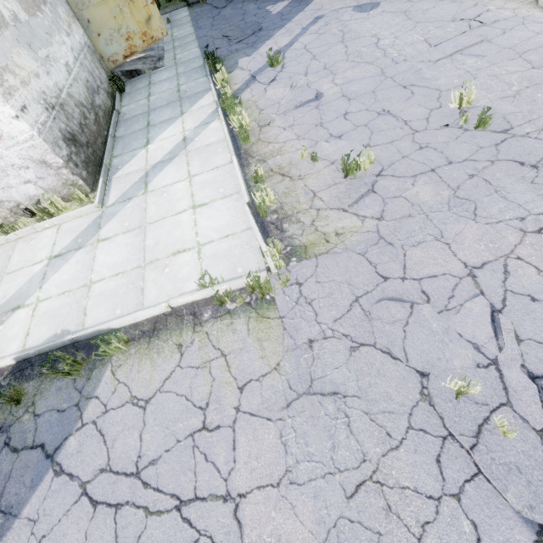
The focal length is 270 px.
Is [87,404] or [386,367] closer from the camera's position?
[386,367]

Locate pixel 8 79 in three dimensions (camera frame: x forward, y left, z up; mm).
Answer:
(4840, 4696, 3426)

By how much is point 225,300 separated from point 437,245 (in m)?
3.00

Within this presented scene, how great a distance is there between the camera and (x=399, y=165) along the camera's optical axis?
462cm

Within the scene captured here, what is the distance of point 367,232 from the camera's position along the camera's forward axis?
4.02 meters

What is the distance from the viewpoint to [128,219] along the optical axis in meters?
5.44

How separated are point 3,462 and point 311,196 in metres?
5.56

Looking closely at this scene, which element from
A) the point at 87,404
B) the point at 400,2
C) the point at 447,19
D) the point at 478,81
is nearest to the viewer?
the point at 87,404

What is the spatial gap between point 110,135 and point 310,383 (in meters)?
8.18

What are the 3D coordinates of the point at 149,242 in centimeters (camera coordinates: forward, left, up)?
(493, 221, 53)

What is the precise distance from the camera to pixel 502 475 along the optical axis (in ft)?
7.54

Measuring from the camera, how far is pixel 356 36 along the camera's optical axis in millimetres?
7770

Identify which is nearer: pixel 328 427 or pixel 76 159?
pixel 328 427

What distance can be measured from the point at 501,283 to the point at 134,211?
6140mm

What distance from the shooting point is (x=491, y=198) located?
387cm

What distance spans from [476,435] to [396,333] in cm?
109

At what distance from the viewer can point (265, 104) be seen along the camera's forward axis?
6.71m

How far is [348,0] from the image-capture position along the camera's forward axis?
9547mm

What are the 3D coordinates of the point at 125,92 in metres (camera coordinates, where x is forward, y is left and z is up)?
(9.38, 5.05, 6.20)

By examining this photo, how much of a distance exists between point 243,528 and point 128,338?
2624mm

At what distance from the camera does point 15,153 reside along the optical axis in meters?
5.25

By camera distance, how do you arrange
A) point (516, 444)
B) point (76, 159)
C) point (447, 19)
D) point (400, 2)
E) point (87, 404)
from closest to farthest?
point (516, 444) < point (87, 404) < point (76, 159) < point (447, 19) < point (400, 2)

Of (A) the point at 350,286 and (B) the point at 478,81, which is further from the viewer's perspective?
(B) the point at 478,81
